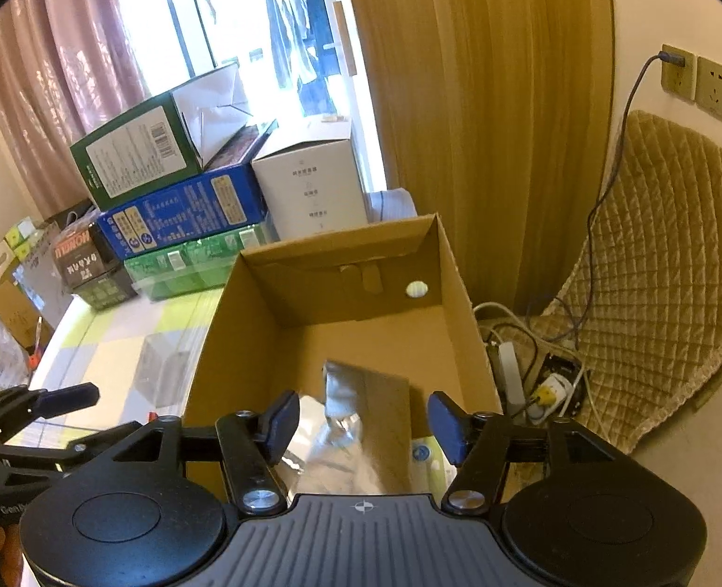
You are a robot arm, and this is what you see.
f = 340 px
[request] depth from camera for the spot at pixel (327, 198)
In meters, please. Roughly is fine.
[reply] 0.44 m
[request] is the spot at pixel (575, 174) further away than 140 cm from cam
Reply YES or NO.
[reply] NO
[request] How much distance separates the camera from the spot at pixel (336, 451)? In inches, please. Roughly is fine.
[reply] 10 in
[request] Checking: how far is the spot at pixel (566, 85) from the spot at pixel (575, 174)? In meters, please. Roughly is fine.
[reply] 0.20 m
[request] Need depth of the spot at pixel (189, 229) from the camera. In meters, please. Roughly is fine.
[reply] 0.45 m
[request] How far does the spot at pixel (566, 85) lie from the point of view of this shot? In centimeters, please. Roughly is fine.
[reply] 48 cm
